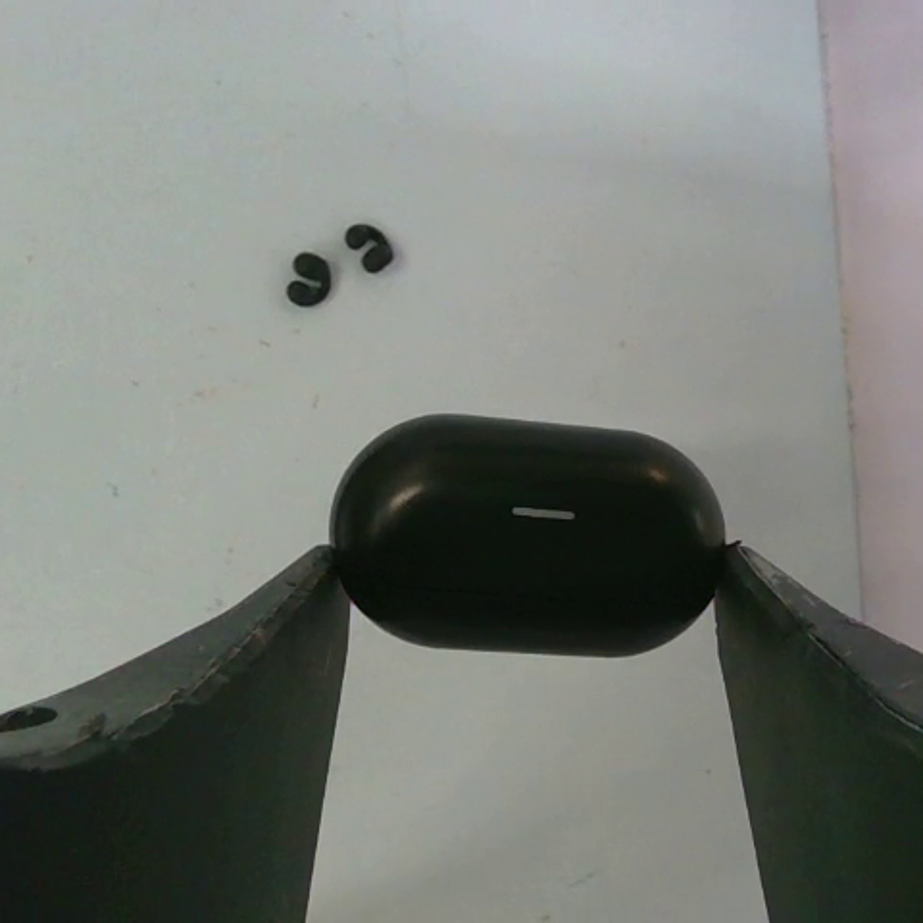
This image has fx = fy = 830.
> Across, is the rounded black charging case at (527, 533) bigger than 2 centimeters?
yes
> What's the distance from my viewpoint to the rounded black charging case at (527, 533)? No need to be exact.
about 0.13 meters
